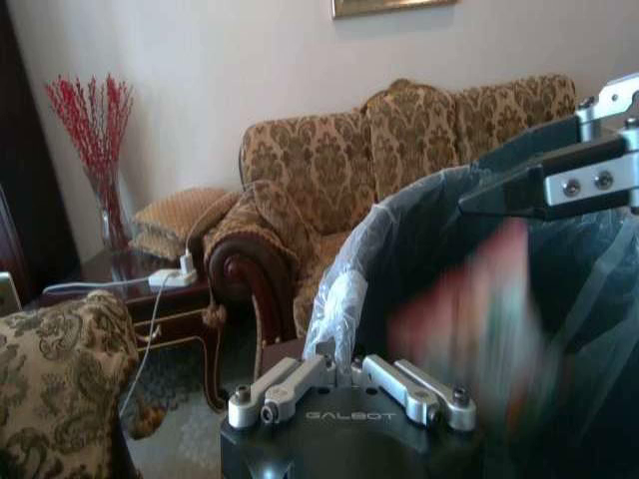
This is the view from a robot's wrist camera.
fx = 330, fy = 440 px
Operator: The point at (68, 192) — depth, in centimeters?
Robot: 204.1 centimeters
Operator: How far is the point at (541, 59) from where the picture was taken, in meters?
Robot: 2.298 meters
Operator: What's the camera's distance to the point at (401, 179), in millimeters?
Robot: 1954 millimeters
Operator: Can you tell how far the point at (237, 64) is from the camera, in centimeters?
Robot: 204.8 centimeters
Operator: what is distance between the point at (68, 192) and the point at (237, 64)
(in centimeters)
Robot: 123.2 centimeters
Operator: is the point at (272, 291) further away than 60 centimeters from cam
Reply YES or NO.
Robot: YES
